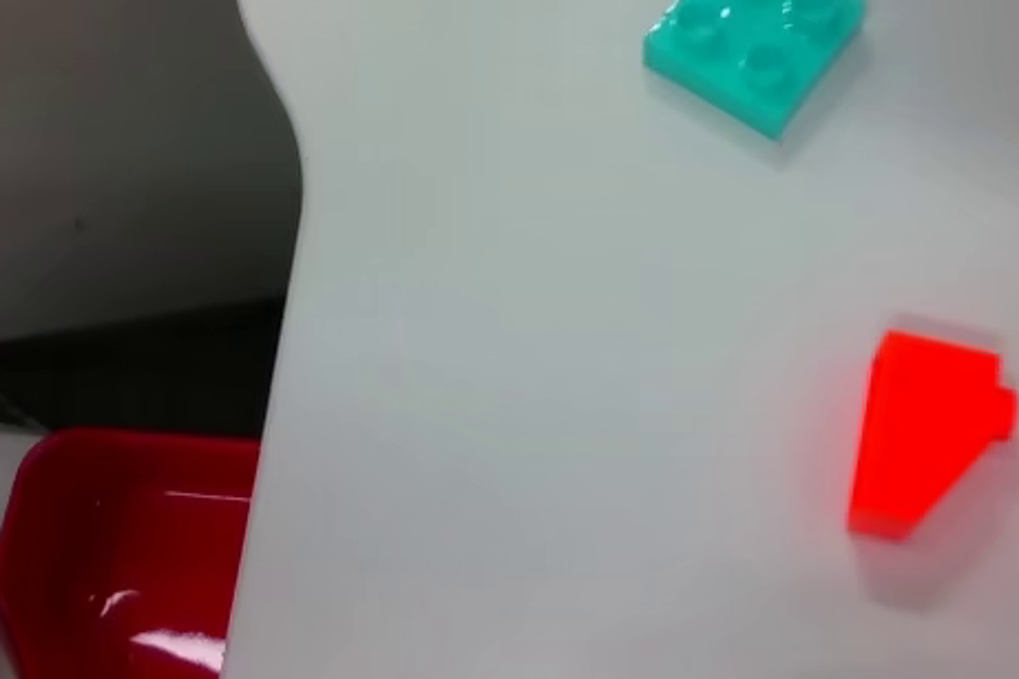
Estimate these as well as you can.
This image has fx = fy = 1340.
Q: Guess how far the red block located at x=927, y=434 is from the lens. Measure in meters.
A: 0.22 metres
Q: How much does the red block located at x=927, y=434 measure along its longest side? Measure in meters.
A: 0.03 metres
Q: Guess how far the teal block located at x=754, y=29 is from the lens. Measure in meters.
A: 0.26 metres
